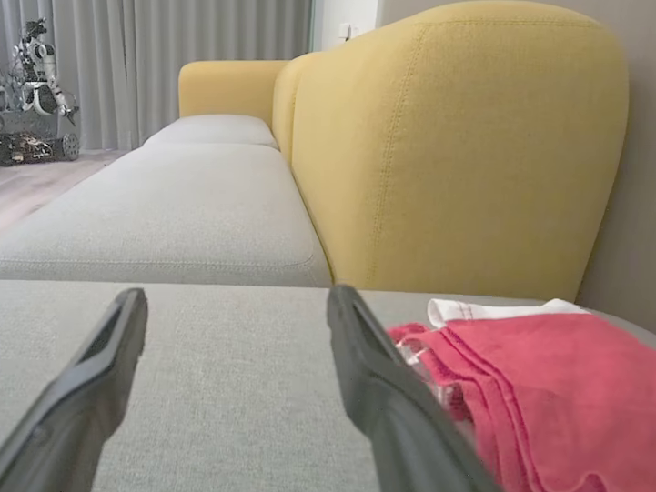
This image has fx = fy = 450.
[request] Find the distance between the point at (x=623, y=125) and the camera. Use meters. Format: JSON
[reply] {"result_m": 0.593}
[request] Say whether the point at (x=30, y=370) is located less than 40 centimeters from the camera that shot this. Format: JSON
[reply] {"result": true}
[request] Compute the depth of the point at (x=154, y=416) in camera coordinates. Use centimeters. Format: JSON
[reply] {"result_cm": 26.4}
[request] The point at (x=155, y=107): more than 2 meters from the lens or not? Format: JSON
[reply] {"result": true}
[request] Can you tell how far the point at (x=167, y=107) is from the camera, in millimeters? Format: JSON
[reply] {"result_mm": 3548}
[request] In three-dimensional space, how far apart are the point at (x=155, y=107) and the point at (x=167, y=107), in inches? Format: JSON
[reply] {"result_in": 4.1}
